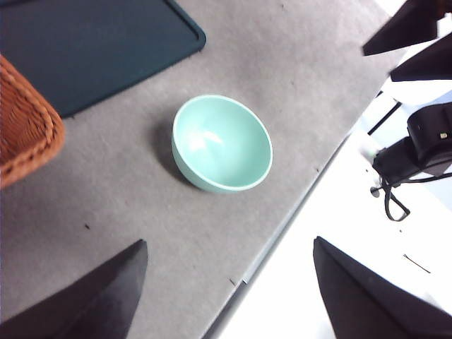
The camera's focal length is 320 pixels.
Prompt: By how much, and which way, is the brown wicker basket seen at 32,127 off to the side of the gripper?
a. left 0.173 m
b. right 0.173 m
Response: a.

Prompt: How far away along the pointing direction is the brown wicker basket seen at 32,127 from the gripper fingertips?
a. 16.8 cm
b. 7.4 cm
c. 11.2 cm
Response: a.

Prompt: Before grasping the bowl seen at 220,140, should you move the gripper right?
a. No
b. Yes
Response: a.

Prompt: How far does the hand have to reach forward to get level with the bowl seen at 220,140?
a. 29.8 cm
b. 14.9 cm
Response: a.

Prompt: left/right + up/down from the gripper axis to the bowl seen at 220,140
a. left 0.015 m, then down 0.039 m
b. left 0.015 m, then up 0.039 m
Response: a.

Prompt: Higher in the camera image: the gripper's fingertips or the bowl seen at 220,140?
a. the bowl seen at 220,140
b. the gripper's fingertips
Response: a.

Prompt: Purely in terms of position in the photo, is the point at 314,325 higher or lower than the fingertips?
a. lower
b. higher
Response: a.

